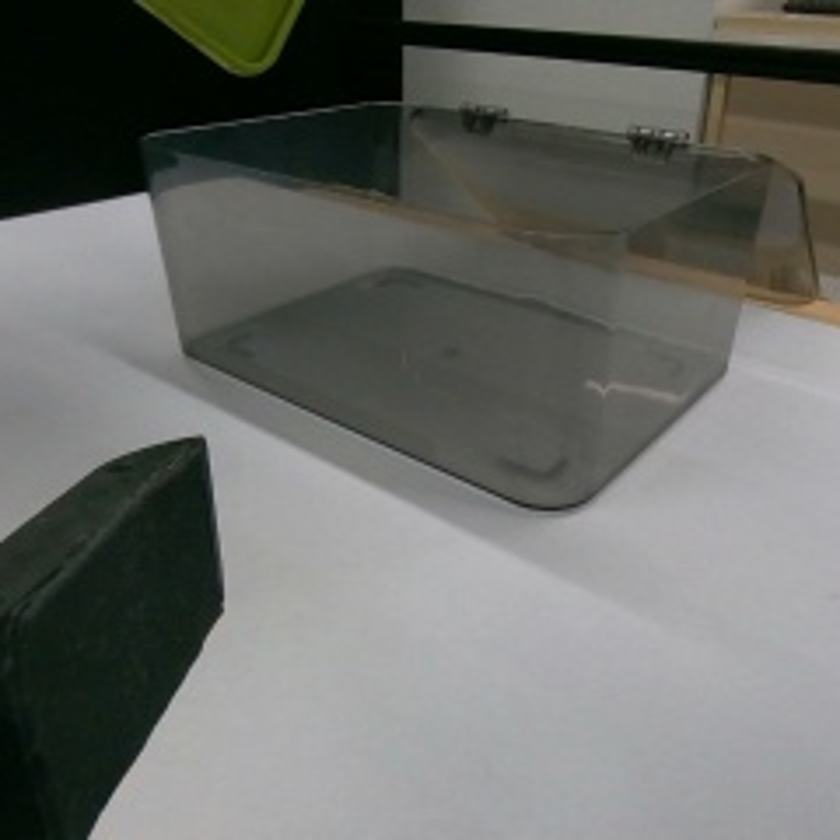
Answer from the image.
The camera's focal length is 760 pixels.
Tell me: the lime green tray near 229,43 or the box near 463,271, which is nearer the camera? The box
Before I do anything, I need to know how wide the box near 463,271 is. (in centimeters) 26 centimeters
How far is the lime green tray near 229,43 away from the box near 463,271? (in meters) 0.17 meters
